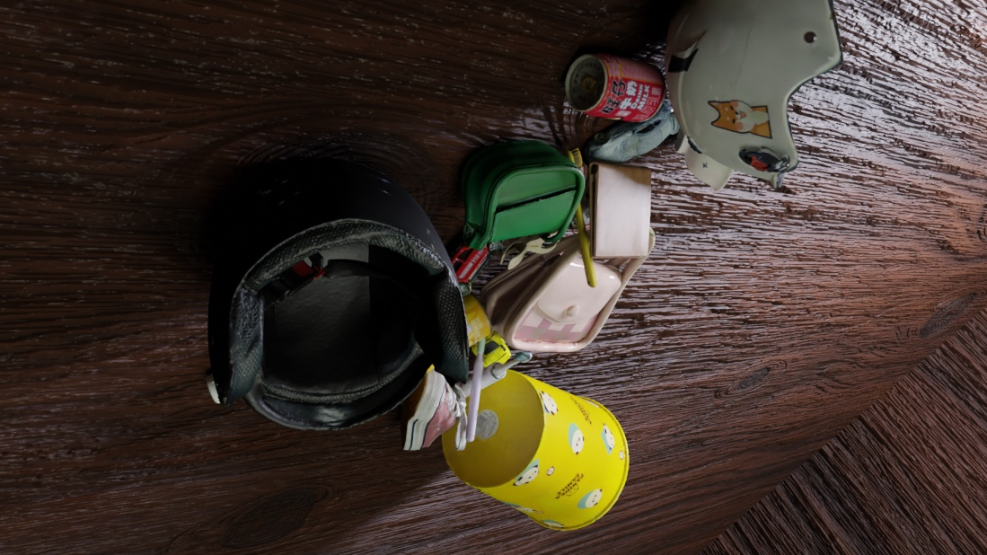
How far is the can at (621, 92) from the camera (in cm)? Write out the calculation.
Edge pixels: (565, 79), (664, 97)
Physical size ≈ 10.8 cm
Apparent size = √((664 - 565)² + (97 - 79)²) = 101 px
Focal length ≈ 820 px
Distance = focal length · physical size / apparent size = 820 · 10.8 / 101 = 87.7 cm
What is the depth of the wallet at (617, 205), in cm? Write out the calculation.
Edge pixels: (620, 165), (620, 257)
Physical size ≈ 11.2 cm
Apparent size = 257 - 165 = 92 px
Distance = focal length · physical size / apparent size = 820 · 11.2 / 92 = 99.8 cm
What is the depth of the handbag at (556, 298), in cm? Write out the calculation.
Edge pixels: (482, 300), (646, 258)
Physical size ≈ 22.7 cm
Apparent size = √((646 - 482)² + (300 - 258)²) = 169 px
Distance = focal length · physical size / apparent size = 820 · 22.7 / 169 = 110.1 cm
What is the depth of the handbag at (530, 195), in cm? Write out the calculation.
Edge pixels: (462, 189), (584, 189)
Physical size ≈ 13.8 cm
Apparent size = 584 - 462 = 122 px
Distance = focal length · physical size / apparent size = 820 · 13.8 / 122 = 92.8 cm
